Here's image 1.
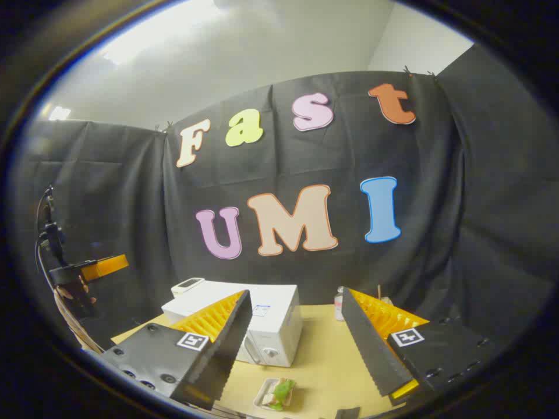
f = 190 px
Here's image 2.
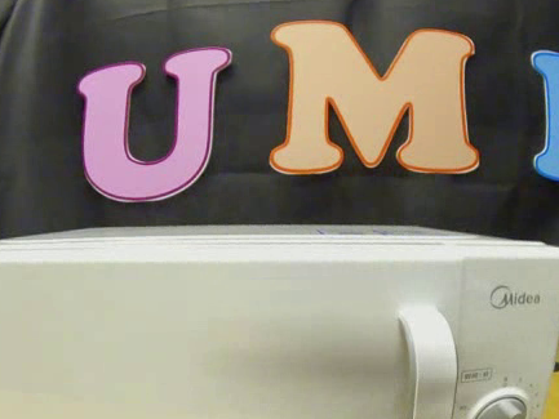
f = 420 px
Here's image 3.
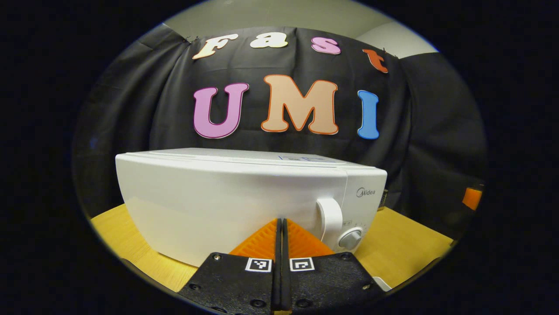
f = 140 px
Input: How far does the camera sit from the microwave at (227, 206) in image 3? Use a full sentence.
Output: In camera coordinates, the microwave at (227, 206) in image 3 has a depth of 13.1 centimetres.
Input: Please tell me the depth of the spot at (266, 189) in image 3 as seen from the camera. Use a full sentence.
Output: The spot at (266, 189) in image 3 sits 13.2 centimetres from the camera.
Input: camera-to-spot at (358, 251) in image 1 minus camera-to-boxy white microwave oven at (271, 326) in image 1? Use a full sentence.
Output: The depth of the spot at (358, 251) in image 1 minus the depth of the boxy white microwave oven at (271, 326) in image 1 comes out to 32.9 centimetres.
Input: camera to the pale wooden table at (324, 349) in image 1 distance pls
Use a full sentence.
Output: Relative to the camera, the pale wooden table at (324, 349) in image 1 sits at a depth of 46.4 centimetres.
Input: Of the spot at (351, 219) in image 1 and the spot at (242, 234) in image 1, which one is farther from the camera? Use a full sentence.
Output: Out of the spot at (242, 234) in image 1 and the spot at (351, 219) in image 1, the one further from the camera is the spot at (242, 234) in image 1.
